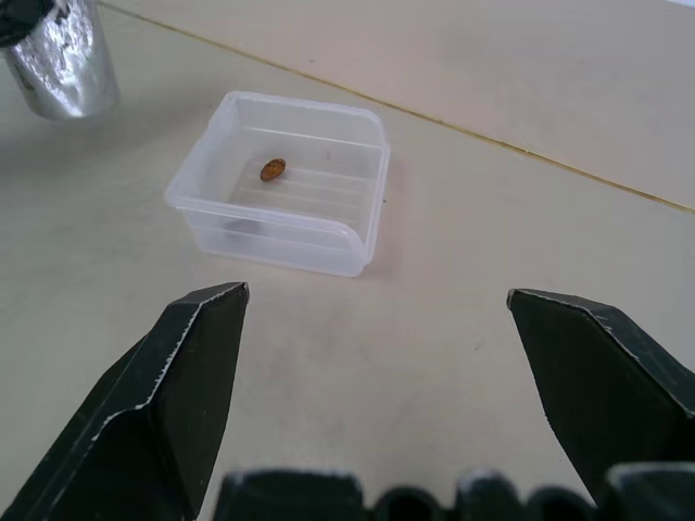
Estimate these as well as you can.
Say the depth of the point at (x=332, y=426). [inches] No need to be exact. Around 8 inches.
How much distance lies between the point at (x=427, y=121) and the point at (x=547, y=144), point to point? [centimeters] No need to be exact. About 10 centimeters.
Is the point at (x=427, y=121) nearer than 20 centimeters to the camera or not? no
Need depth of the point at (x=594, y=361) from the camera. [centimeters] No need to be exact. The depth is 7 centimeters.
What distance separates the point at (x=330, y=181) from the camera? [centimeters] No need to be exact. Around 30 centimeters.
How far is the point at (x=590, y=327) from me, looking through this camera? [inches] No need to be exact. Around 3 inches.
